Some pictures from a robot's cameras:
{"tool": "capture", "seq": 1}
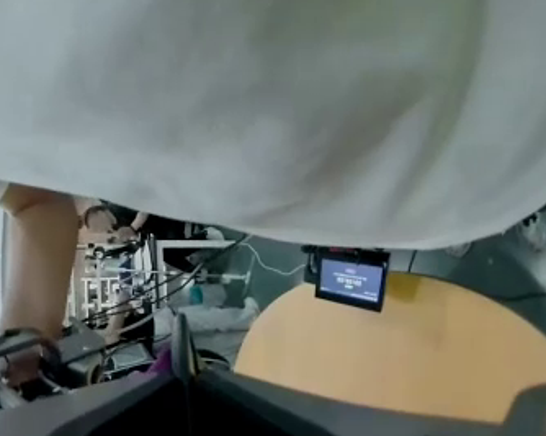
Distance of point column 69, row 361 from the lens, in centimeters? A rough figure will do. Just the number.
12

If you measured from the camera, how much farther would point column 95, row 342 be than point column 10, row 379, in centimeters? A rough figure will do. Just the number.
8

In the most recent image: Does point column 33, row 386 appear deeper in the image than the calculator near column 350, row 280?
no

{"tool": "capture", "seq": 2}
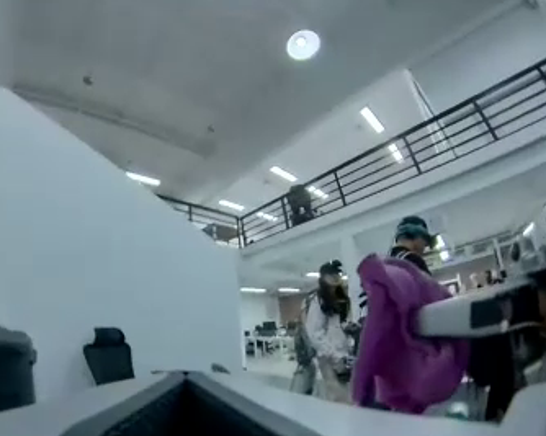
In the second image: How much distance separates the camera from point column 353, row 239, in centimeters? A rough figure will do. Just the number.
450

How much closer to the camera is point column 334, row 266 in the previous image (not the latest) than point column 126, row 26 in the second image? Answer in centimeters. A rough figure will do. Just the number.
324

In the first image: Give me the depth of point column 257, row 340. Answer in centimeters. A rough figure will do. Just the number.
70

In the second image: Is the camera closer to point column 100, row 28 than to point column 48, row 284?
no

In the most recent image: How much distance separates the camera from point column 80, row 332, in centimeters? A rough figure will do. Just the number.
149

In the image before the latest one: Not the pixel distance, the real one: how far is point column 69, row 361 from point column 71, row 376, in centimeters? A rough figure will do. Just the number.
1

